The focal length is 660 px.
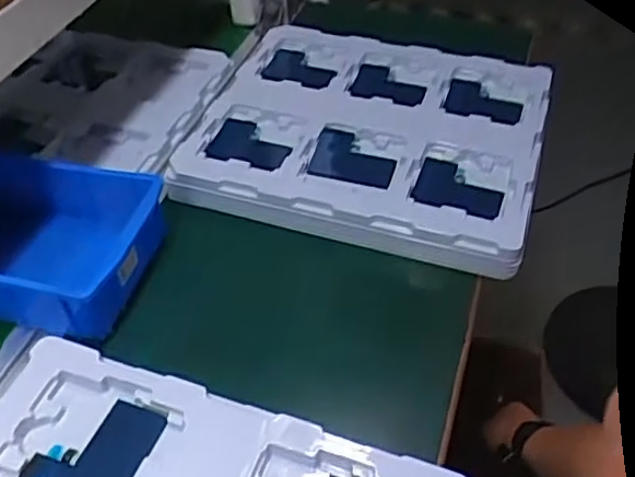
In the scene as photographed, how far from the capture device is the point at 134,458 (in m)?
0.379

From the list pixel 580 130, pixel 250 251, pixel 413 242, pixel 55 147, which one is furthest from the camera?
pixel 580 130

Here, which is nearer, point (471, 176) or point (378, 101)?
point (471, 176)

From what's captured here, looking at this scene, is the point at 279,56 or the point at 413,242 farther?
the point at 279,56

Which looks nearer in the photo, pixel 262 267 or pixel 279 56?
pixel 262 267

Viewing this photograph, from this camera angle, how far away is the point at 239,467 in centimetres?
37.1

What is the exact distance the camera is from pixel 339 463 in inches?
14.65

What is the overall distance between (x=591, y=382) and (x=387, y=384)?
0.802 meters

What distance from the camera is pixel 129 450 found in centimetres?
38.3

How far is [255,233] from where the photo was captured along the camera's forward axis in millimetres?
605

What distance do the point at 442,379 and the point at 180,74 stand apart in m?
0.438

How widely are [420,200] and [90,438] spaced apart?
12.76 inches

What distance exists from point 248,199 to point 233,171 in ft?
0.103

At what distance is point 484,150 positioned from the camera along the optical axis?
24.20 inches

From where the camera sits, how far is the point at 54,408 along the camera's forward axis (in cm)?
40.1

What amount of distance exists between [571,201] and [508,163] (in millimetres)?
548

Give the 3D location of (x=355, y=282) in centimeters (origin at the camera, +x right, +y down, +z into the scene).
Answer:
(3.5, 4.0, 60.5)

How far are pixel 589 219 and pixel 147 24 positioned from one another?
2.586 ft

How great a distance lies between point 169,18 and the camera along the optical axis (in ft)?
2.811

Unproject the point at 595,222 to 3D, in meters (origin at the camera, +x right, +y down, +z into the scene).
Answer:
(0.484, -0.028, 1.159)

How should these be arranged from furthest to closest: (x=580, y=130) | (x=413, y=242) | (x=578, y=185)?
1. (x=578, y=185)
2. (x=580, y=130)
3. (x=413, y=242)

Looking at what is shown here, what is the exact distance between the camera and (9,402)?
395 millimetres

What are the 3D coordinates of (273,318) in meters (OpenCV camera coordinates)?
(-0.041, 0.075, 0.624)
